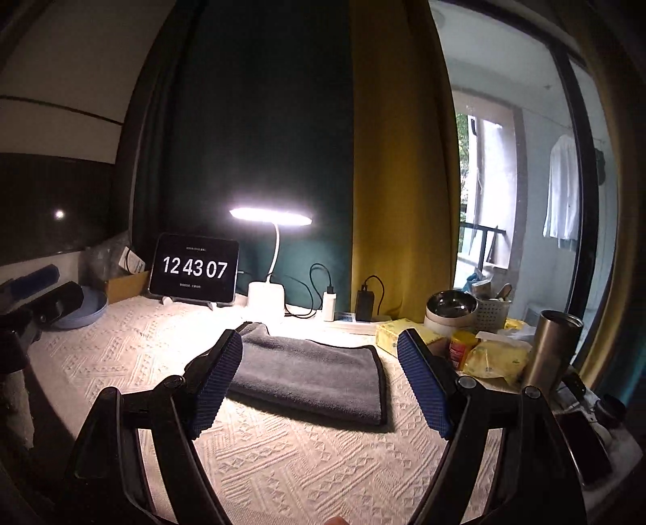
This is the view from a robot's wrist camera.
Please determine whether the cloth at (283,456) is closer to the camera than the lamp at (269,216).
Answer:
yes
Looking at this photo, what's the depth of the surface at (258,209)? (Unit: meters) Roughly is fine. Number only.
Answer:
0.45
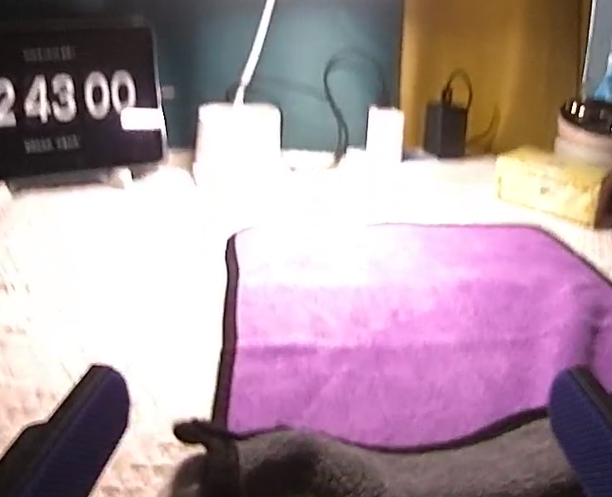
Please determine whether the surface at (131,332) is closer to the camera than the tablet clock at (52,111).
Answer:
yes
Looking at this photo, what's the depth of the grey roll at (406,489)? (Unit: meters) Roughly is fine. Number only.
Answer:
0.17
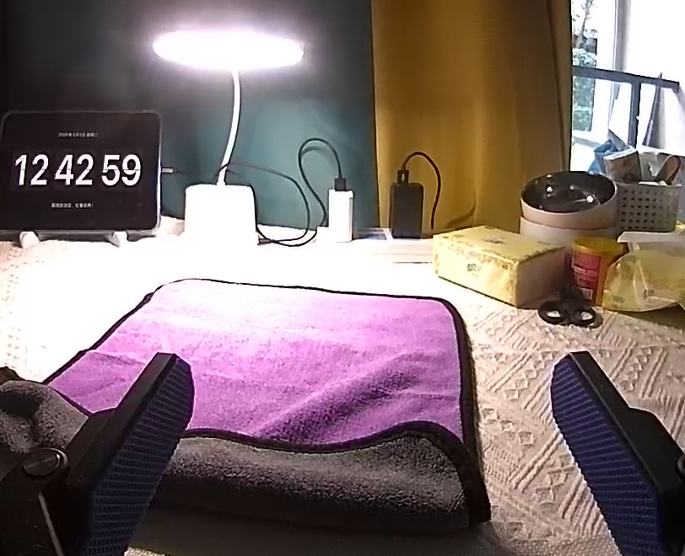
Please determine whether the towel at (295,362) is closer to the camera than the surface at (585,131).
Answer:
yes
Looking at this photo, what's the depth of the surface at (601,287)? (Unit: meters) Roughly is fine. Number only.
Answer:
0.50
